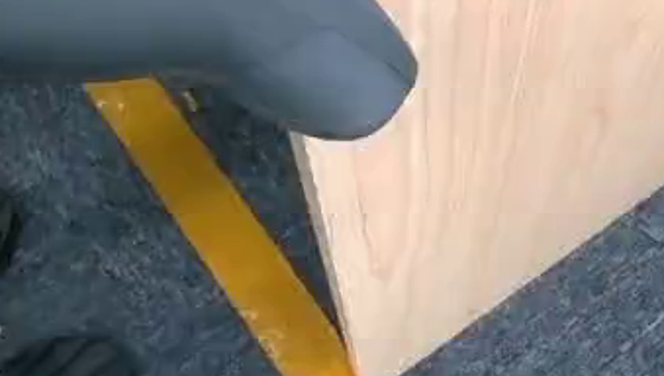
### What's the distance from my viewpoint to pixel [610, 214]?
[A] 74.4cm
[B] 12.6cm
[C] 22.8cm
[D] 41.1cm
A

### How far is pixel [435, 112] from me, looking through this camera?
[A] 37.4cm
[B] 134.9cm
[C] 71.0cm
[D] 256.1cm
A

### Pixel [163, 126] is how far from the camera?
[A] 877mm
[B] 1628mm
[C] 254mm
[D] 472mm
A

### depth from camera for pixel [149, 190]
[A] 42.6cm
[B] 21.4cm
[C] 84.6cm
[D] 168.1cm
C

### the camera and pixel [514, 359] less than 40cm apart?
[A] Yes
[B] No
B

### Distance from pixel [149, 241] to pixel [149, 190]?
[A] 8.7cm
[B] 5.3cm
B

